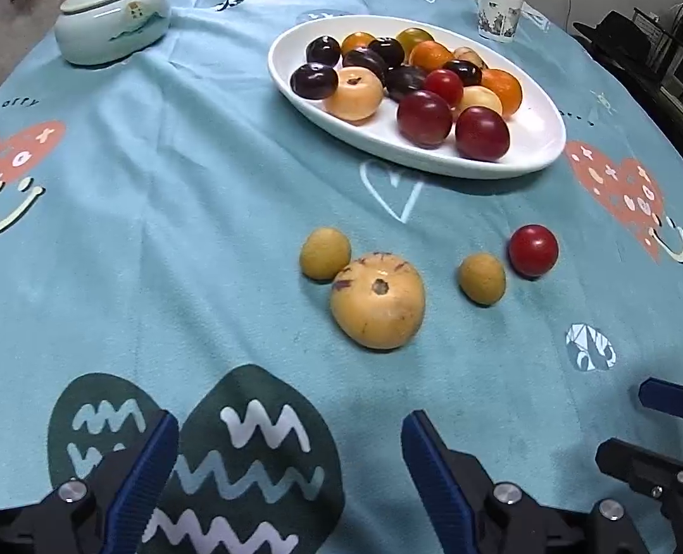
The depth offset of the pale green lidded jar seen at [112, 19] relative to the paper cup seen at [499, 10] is -5.0in.
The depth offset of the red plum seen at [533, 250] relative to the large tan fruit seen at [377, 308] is 1.6in.
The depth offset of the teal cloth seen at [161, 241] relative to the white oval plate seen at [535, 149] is -3.1in.
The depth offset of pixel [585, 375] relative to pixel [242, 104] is -3.1in.
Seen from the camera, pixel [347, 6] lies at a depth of 16.8in.
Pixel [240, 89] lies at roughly 11.3in from the camera.
